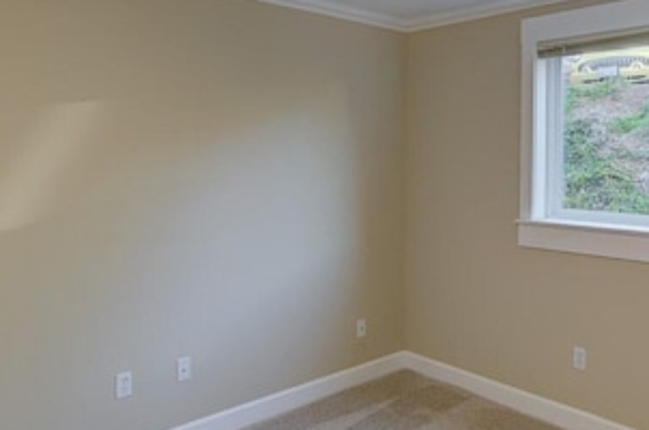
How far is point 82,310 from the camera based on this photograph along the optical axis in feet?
9.17

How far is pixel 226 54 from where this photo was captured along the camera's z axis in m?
3.10

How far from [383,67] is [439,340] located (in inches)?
69.8

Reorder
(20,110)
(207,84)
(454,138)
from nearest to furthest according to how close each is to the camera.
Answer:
1. (20,110)
2. (207,84)
3. (454,138)

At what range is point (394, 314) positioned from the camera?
404 cm

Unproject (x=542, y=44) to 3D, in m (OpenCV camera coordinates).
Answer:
(1.20, -0.94, 3.11)

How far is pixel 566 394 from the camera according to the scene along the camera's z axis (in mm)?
3178

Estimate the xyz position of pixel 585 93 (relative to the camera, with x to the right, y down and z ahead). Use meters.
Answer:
(1.43, -0.67, 3.12)

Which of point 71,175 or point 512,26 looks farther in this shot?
point 512,26

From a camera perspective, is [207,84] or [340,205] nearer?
[207,84]

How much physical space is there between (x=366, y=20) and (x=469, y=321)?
1.95m

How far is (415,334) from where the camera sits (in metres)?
4.01

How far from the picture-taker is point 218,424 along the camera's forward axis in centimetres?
323

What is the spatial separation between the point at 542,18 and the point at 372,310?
205cm

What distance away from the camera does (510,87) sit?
3295mm

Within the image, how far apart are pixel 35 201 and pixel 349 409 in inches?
76.8

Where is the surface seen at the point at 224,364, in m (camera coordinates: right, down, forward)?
(-0.49, 0.75, 3.25)

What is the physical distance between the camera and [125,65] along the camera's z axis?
279 cm

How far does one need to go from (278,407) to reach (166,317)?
34.0 inches

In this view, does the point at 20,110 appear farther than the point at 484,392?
No

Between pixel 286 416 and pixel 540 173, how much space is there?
1.92 meters

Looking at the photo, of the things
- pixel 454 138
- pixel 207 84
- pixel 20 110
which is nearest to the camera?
pixel 20 110

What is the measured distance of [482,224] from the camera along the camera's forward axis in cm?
352
